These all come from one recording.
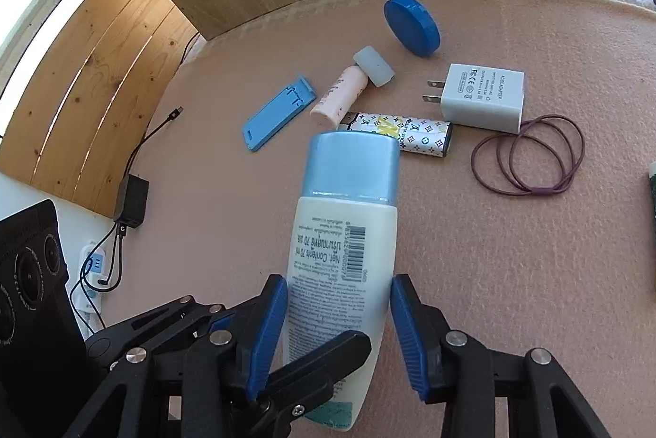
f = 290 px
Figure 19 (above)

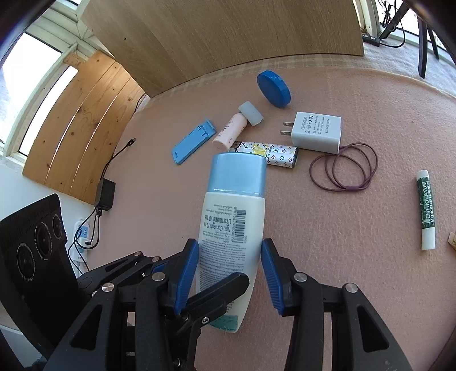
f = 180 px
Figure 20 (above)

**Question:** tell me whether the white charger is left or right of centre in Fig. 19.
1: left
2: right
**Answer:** 2: right

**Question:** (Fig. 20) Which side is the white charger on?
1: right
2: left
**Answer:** 1: right

